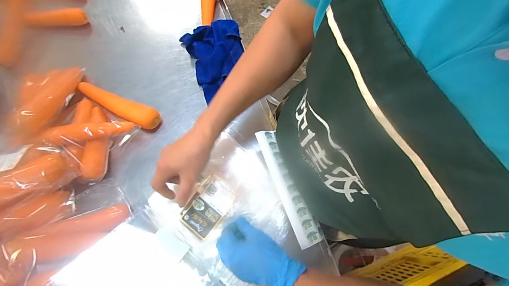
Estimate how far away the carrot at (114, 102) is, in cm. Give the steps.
Edge pixels: (77, 85), (160, 123)
Actual span ≈ 19.2 cm
Apparent span = √((160 − 77)² + (123 − 85)²) = 91 px
Focal length ≈ 240 px
Distance = focal length × actual span / apparent span = 240 × 19.2 / 91 = 50.6 cm
